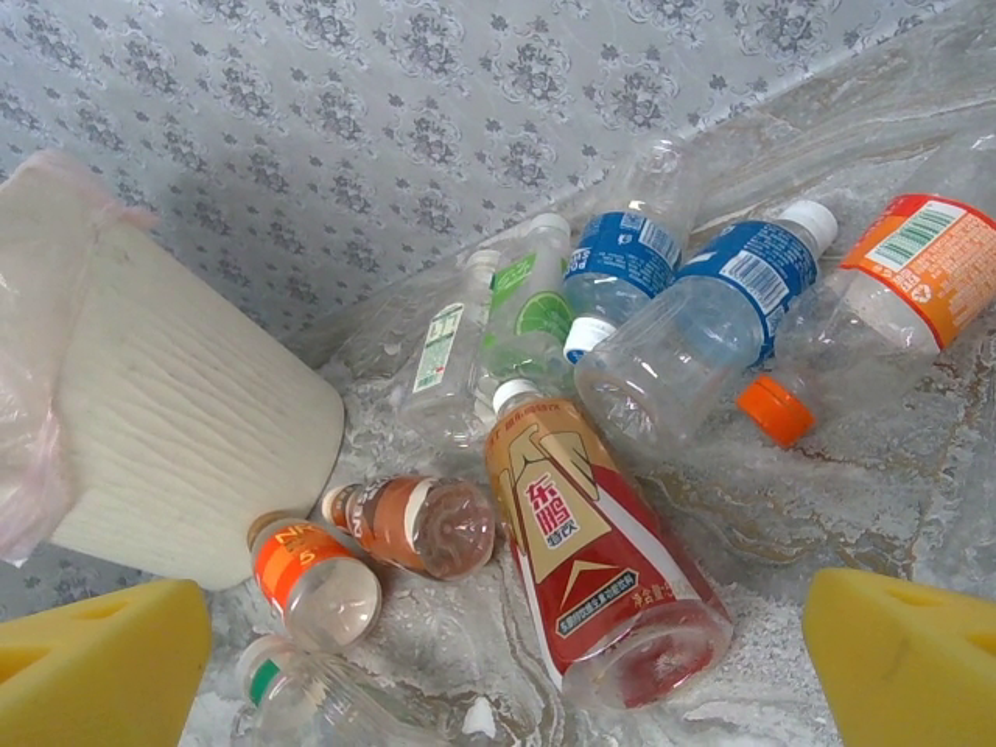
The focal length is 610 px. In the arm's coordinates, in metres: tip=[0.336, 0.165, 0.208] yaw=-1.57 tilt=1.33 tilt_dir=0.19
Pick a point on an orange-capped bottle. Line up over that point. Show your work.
Orange-capped bottle: pixel (880, 290)
Where the gripper would land: below the picture
Error right in the picture ≈ 0.087 m
Error up in the picture ≈ 0.150 m
Picture right, in the arm's axes = (cos(yaw), sin(yaw)) = (cos(-1.57), sin(-1.57)) = (0.001, -1.000)
Picture up, in the arm's axes = (-sin(yaw), cos(yaw)) = (1.000, 0.001)
Move = error right × picture right + error up × picture up = 0.087 × (0.001, -1.000) + 0.150 × (1.000, 0.001) = (0.150, -0.087) m
Goal = tip + move = (0.336, 0.165) + (0.150, -0.087) = (0.486, 0.078) m
Length of the move = √(0.150² + (-0.087)²) = 0.173 m
Lined up already (within 0.02 m)? 0.173 ≥ 0.02, so no
